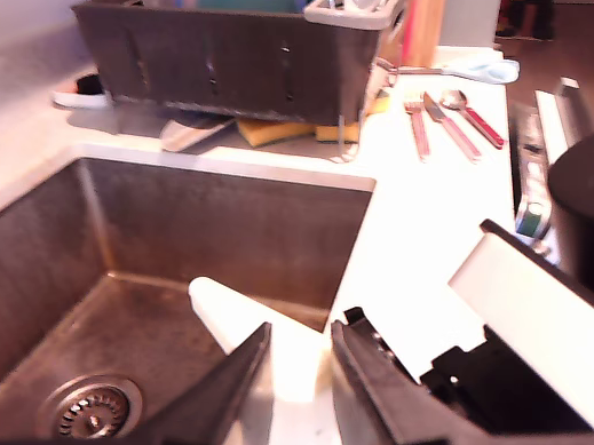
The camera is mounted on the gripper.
Q: need distance the surface at (x=343, y=357) to the dish rack located at (x=231, y=53)
Options: 49.5 cm | 72.3 cm
A: 49.5 cm
Q: Tell me how far into the scene the sink located at (x=82, y=276) sits, measured from the camera.
Options: 135.1 cm | 255.4 cm | 71.5 cm
A: 71.5 cm
Q: What's the length of the vector from the sink located at (x=82, y=276) to the surface at (x=300, y=158)?
Options: 21.9 cm | 35.2 cm
A: 35.2 cm
Q: How far is the dish rack located at (x=231, y=53) from me, looking through this camera?
Options: 29.7 cm | 55.2 cm
A: 55.2 cm
Q: Compute the norm of the vector from the surface at (x=250, y=196) to the surface at (x=79, y=268).
Options: 27.1 cm | 13.5 cm
A: 27.1 cm
Q: Which is farther away in this picture, the surface at (x=271, y=418) or the surface at (x=300, y=158)?
Options: the surface at (x=300, y=158) | the surface at (x=271, y=418)
A: the surface at (x=300, y=158)
